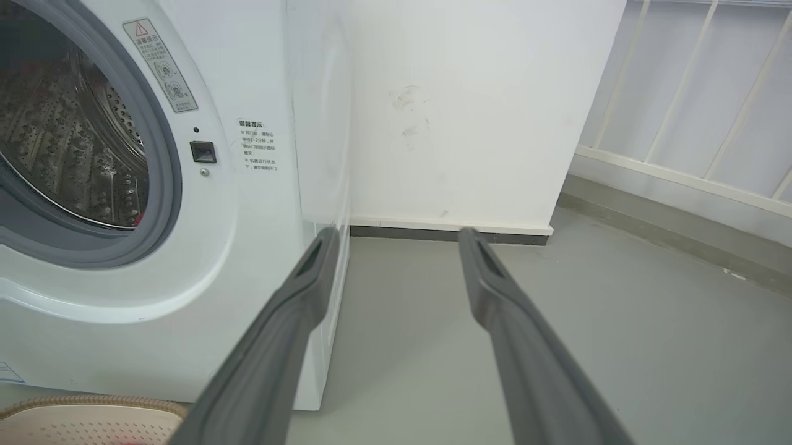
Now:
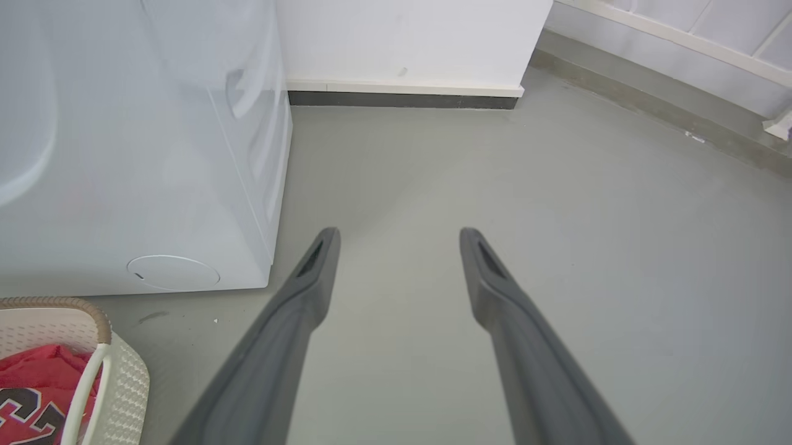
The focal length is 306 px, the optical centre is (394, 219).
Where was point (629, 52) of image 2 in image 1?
[651, 193]
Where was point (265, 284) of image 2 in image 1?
[318, 407]
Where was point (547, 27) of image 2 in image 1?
[570, 173]
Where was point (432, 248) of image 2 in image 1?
[473, 382]
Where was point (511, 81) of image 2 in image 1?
[541, 221]
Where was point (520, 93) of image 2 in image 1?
[549, 232]
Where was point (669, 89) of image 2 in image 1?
[698, 228]
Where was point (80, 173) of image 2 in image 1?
[216, 303]
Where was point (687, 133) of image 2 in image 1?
[725, 270]
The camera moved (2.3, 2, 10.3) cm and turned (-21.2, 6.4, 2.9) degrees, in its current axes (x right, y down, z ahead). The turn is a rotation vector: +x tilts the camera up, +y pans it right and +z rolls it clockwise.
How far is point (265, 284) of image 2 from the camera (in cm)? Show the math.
Same point in image 1: (318, 407)
Lens distortion: small
Corrected for the turn = (318, 407) rotated by (21.2, -6.4, -2.9) degrees = (300, 282)
Shift in x = 300 - 265 = 35 px
Pixels from centre = 300 - 394 = -94 px
Depth = (focal length × move right - pixels from centre × move ahead) / shift = (306 × 2.3 - (-94) × 10.3) / 35 = (703.8 - (-968.2)) / 35 = 1672 / 35 = 47.8 cm
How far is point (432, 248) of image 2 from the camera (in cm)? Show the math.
Same point in image 1: (473, 382)
Lens distortion: small
Corrected for the turn = (473, 382) rotated by (21.2, -6.4, -2.9) degrees = (435, 251)
Shift in x = 435 - 432 = 3 px, too small to triangulate
Depth by eye ≈ 60.7 cm
